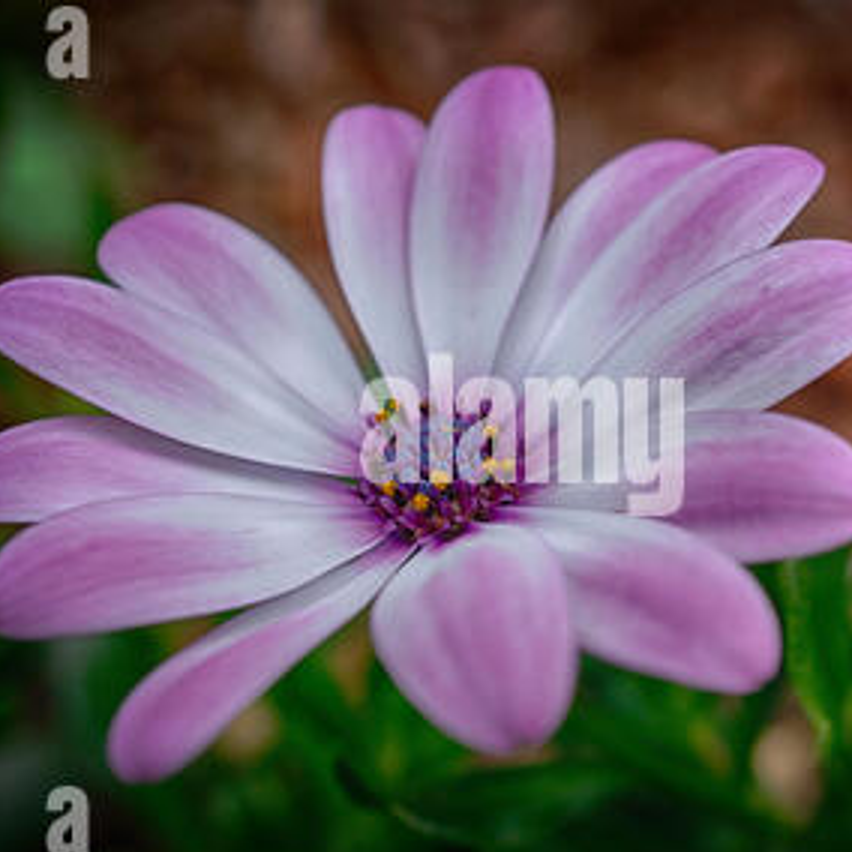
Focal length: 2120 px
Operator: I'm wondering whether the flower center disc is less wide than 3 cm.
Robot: Yes.
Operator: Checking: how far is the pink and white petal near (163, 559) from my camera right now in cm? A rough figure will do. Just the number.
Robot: 13
